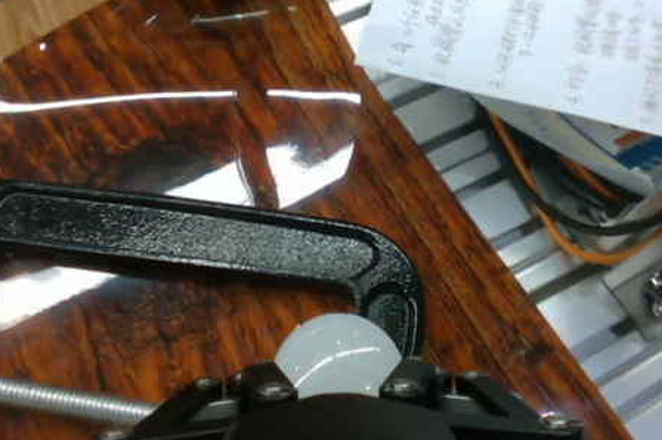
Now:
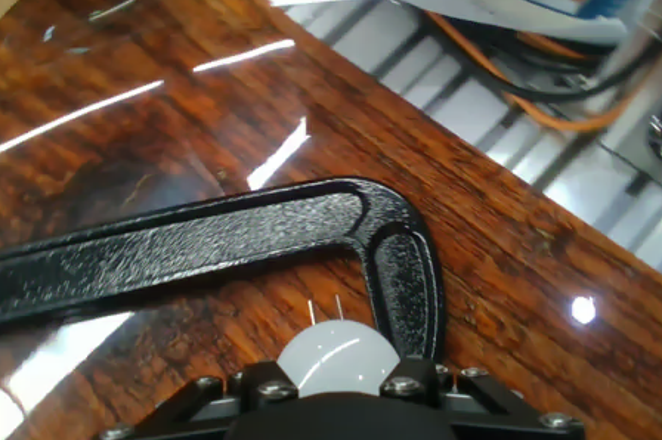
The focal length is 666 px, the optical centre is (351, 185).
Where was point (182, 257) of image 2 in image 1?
[203, 247]
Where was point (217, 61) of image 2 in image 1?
[291, 89]
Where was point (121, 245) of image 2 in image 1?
[156, 218]
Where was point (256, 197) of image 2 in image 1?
[284, 218]
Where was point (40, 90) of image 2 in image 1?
[133, 63]
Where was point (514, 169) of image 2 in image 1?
[518, 273]
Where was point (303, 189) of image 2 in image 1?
[327, 226]
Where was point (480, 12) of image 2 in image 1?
[533, 125]
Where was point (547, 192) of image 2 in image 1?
[539, 305]
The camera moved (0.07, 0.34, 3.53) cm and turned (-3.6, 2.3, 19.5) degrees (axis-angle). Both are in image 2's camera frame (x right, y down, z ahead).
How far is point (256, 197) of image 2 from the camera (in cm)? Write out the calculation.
In image 1: (284, 218)
Lens distortion: small
With the camera's turn undone = (284, 218) rotated by (3.6, -2.3, -19.5) degrees = (265, 202)
Parallax in x = 265 - 256 = 9 px, too small to triangulate
Depth by eye ≈ 37.2 cm
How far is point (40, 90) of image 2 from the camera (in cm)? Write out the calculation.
In image 1: (133, 63)
Lens distortion: small
With the camera's turn undone = (133, 63) rotated by (3.6, -2.3, -19.5) degrees = (65, 105)
Parallax in x = 65 - 40 = 25 px
Pixels from centre = 65 - 351 = -286 px
Depth = (focal length × move right - pixels from centre × move ahead) / parallax = (666 × 0.07 - (-286) × 3.53) / 25 = (46.62 - (-1009.58)) / 25 = 1056.2 / 25 = 42.2 cm
